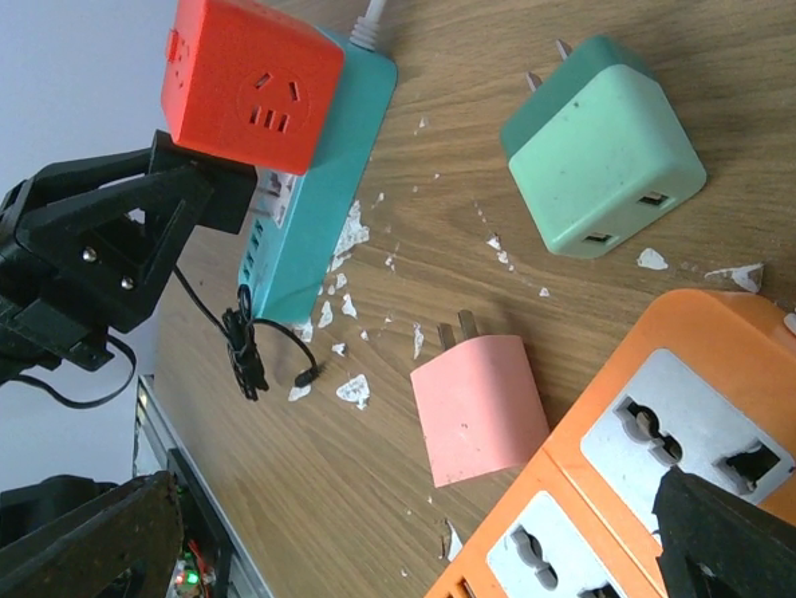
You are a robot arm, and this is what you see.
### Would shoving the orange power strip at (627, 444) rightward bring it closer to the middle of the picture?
no

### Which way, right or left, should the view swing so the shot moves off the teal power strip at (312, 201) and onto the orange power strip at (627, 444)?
right

